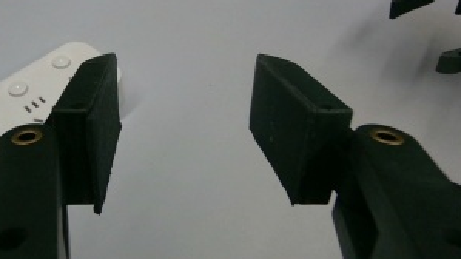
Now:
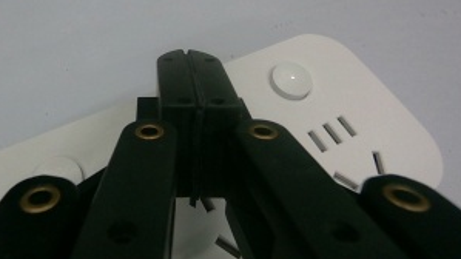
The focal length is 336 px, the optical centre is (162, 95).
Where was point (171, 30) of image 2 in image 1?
[17, 60]
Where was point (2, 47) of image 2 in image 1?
out of view
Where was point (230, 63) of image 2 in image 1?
[35, 63]
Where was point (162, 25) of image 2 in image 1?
[12, 59]
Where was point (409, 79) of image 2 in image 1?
[139, 51]
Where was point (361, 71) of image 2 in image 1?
[93, 51]
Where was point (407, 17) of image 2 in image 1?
[139, 24]
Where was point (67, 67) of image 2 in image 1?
out of view
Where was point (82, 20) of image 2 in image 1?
out of view
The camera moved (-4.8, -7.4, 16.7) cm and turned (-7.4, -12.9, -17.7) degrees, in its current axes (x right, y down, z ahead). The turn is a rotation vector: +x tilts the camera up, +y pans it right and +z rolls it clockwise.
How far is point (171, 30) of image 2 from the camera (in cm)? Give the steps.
Same point in image 1: (17, 60)
Lens distortion: small
Without the rotation = (17, 60) rotated by (7.4, 12.9, 17.7) degrees = (119, -11)
Disparity in x = 119 - 171 = -52 px
Pixels from centre = 119 - 162 = -43 px
Depth = (focal length · move right - pixels from centre · move ahead) / disparity = (336 · (-4.8) - (-43) · 16.7) / (-52) = (-1612.8 - (-718.1)) / (-52) = -894.7 / (-52) = 17.2 cm
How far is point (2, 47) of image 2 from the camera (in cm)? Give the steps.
Same point in image 1: out of view, so can't triangulate
Estimated depth ≈ 16.0 cm
